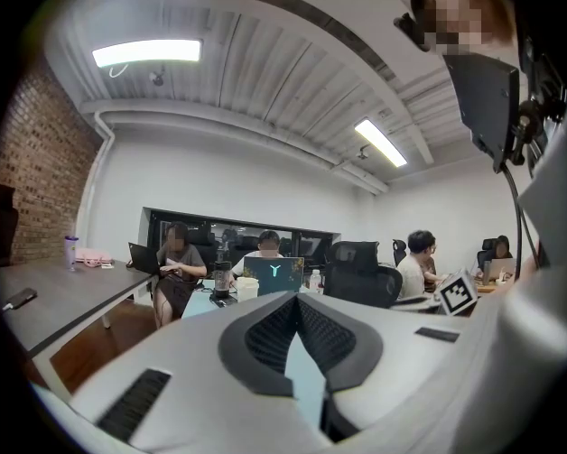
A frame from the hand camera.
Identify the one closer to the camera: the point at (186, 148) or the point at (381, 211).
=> The point at (186, 148).
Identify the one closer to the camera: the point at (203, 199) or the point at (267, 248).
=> The point at (267, 248).
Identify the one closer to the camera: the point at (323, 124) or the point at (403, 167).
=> The point at (323, 124).
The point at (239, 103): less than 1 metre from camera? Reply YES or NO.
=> NO.
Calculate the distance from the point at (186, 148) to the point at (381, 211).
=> About 3.82 metres.
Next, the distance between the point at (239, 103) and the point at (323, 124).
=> About 1.22 metres.
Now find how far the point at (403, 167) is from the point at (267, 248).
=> About 3.18 metres.
